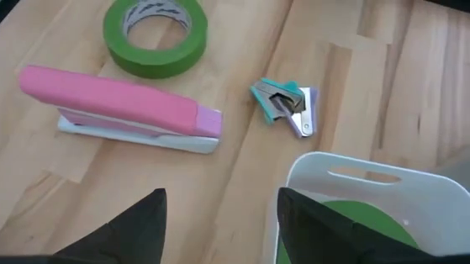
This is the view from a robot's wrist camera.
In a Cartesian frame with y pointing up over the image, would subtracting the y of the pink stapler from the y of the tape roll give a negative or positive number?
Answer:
positive
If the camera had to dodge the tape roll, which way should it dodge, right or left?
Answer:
right
